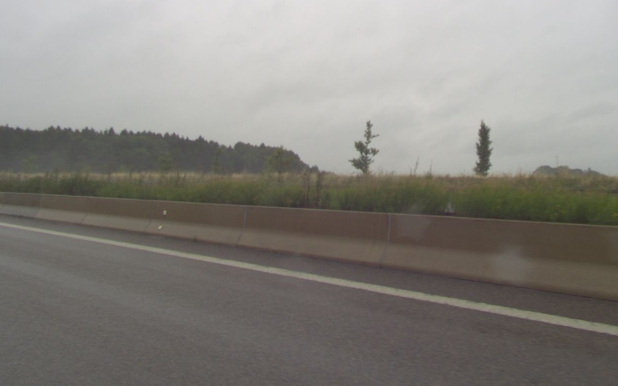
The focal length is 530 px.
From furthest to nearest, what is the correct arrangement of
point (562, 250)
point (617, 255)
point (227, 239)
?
point (227, 239) > point (562, 250) > point (617, 255)

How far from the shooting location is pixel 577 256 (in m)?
6.08

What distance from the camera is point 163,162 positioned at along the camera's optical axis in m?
62.0

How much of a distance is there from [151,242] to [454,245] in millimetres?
7463

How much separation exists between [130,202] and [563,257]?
1062cm

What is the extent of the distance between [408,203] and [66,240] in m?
8.20

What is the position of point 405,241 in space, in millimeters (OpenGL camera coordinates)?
(1433, -702, -7810)

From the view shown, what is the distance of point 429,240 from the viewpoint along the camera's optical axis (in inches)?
298

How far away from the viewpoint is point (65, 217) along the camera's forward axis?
16.2 m

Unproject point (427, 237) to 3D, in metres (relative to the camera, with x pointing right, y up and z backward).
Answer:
(1.71, -0.62, -7.50)

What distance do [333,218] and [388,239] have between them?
124 cm

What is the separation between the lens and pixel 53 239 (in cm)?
1268

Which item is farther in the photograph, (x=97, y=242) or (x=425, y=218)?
(x=97, y=242)

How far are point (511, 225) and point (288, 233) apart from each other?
4.16 metres

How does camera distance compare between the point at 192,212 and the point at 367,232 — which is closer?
the point at 367,232

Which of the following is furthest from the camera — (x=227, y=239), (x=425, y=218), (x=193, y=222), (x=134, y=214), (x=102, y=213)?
(x=102, y=213)

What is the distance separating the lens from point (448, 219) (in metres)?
7.32

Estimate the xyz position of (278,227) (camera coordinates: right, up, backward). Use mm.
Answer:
(-542, -617, -9818)

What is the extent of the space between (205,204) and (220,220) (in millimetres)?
1027

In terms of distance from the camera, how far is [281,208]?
34.0 ft

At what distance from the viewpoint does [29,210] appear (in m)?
18.4

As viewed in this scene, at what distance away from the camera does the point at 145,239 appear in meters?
12.6

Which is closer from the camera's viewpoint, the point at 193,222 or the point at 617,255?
the point at 617,255
